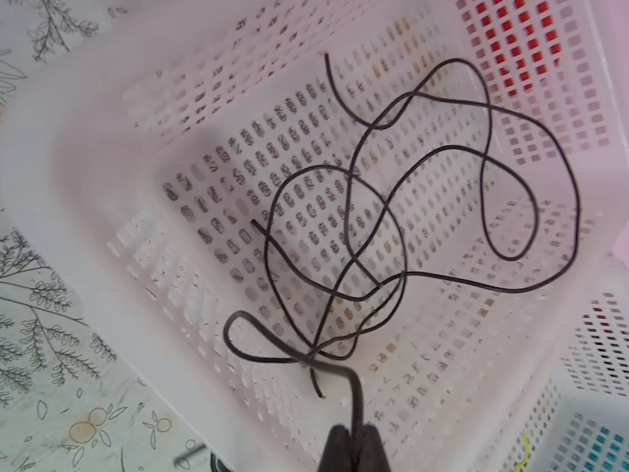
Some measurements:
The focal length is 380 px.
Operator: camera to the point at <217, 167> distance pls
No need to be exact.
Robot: It's 25 cm away.
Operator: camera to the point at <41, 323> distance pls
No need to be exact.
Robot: It's 22 cm away.
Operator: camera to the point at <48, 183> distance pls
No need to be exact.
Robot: It's 13 cm away.
